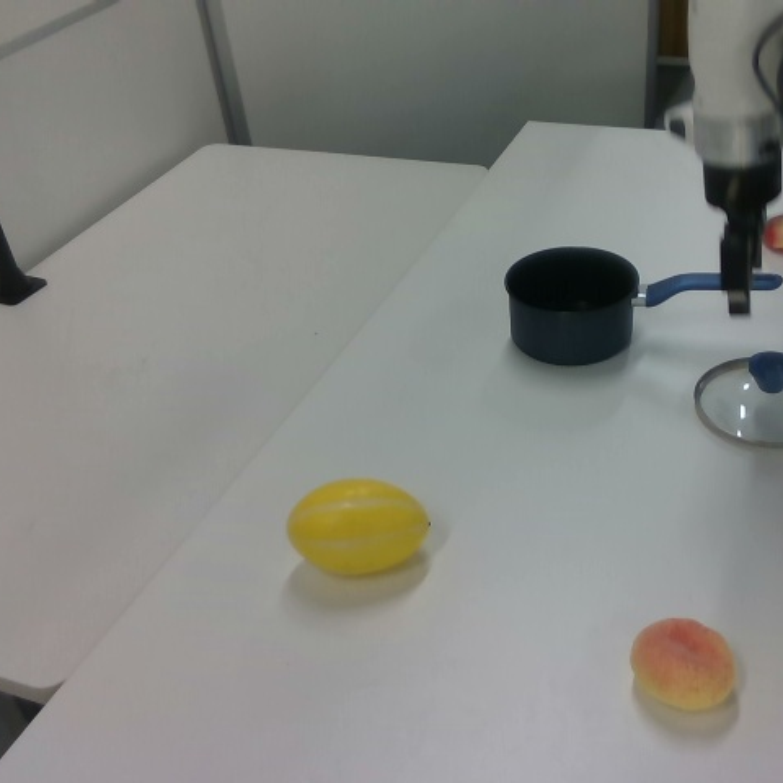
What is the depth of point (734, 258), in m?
0.97
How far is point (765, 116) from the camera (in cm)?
91.0
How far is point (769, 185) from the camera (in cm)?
96.2
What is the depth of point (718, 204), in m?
0.98
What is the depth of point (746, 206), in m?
0.97
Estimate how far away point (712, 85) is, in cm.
90.5
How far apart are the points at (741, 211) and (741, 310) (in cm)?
10.7
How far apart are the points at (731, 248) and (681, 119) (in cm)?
13.9
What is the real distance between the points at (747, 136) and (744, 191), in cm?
6.1
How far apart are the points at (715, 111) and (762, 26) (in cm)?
8.4
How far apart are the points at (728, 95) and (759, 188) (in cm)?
10.2
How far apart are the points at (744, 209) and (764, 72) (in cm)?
13.7
